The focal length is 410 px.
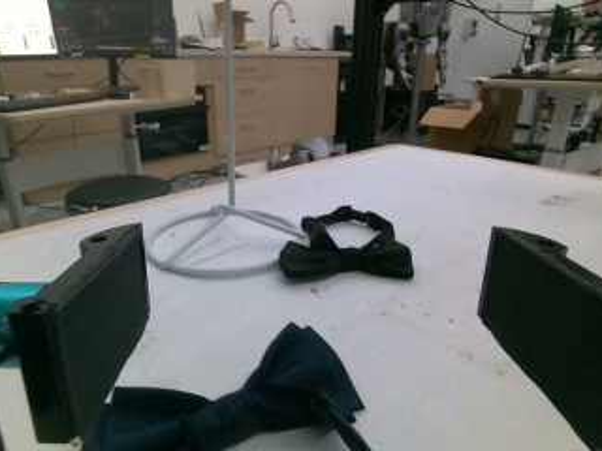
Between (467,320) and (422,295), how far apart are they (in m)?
0.034

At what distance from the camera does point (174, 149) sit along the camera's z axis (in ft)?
9.182

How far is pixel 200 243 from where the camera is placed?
0.352 metres

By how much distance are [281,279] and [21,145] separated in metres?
2.447

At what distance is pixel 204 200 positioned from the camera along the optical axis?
1.486 feet

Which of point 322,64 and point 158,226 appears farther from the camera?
point 322,64

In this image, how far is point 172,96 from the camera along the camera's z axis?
5.262 ft

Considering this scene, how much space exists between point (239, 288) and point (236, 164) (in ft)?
9.309

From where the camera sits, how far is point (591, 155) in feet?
7.016

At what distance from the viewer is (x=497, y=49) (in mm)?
4295

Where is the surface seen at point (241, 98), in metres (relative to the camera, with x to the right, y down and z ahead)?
(-0.431, -0.918, 2.927)

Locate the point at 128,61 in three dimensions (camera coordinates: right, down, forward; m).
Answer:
(-0.780, -0.746, 1.792)

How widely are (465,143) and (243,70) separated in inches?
62.06

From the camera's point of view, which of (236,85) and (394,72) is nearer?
(236,85)

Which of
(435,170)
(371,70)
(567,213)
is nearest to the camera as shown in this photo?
(567,213)

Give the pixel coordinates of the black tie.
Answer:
(350, 252)

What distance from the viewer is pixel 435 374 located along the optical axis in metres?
0.212

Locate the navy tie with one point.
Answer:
(251, 410)

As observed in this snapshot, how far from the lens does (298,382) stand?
0.182 metres
